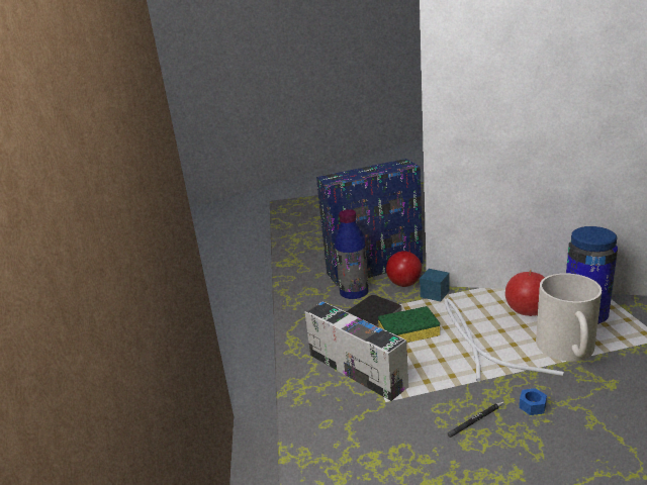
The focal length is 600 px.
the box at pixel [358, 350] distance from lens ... 0.85 m
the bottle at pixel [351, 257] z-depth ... 1.06 m
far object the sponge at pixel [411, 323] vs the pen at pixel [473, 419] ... The sponge
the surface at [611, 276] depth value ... 0.92 m
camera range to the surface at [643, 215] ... 0.96 m
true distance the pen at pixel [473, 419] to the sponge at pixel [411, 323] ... 0.21 m
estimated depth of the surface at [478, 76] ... 0.93 m
